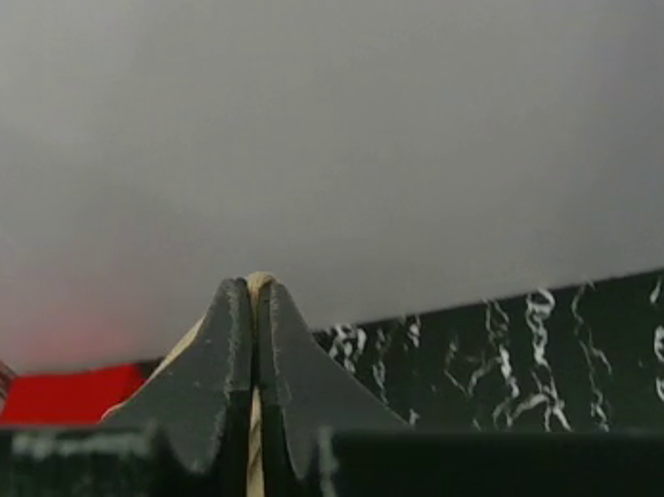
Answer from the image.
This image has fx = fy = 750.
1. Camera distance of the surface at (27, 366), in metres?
1.054 metres.
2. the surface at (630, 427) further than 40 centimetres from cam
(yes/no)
Yes.
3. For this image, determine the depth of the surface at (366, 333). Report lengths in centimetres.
85.7 centimetres.
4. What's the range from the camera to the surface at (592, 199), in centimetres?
69.7 centimetres.
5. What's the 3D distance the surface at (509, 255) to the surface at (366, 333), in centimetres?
18.9 centimetres.
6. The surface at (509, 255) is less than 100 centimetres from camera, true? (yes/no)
Yes.
